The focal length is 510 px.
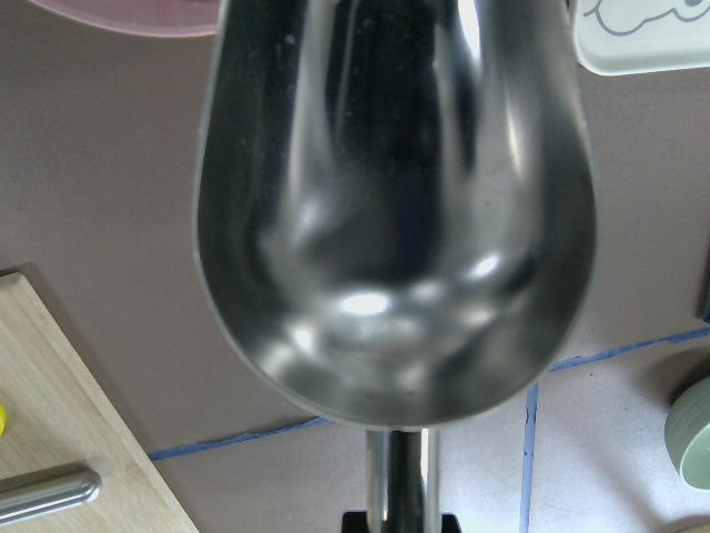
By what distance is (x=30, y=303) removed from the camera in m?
0.327

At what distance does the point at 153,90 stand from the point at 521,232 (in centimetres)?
23.9

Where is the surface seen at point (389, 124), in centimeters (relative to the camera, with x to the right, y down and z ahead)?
(0.9, -3.6, 13.2)

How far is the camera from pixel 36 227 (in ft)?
1.032

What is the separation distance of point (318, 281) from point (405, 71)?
0.058 m

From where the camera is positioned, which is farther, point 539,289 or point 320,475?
point 320,475

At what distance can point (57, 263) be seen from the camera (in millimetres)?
329

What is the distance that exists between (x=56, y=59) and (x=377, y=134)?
22.9cm

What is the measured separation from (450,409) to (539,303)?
0.035 m

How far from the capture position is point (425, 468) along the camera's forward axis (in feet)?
0.368

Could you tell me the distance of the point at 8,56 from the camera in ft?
0.876

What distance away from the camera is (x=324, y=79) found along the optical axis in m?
0.130

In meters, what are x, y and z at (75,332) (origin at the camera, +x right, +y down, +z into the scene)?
(-0.195, 0.047, 0.356)

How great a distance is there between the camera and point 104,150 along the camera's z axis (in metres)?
0.299

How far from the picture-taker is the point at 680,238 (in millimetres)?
408

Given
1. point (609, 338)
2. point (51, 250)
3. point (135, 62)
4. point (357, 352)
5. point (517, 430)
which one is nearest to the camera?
point (357, 352)

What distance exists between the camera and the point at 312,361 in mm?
122

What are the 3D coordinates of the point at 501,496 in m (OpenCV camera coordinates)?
(0.154, 0.245, 0.541)

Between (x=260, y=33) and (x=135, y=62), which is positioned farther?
(x=135, y=62)

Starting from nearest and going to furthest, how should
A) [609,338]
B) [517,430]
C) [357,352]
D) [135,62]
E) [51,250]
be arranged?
[357,352], [135,62], [51,250], [609,338], [517,430]

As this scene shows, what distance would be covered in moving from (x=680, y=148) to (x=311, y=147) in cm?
34.4

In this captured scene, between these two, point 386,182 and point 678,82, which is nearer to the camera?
point 386,182

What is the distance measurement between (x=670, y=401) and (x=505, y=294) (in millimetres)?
488
